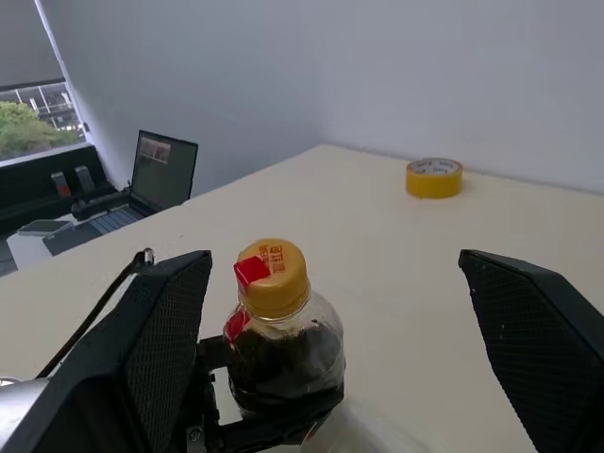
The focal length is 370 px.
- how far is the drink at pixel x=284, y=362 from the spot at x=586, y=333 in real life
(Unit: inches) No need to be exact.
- 5 inches
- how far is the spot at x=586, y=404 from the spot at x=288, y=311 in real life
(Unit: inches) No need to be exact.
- 4 inches
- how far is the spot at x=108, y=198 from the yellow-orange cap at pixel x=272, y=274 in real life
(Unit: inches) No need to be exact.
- 41 inches
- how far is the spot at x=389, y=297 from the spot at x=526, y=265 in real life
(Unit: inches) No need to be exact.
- 13 inches
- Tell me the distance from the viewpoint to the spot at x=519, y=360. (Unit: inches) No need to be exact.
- 3 inches
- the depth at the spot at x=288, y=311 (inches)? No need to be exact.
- 6 inches
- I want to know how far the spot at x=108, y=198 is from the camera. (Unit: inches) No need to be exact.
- 41 inches
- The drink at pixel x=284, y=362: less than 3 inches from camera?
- no
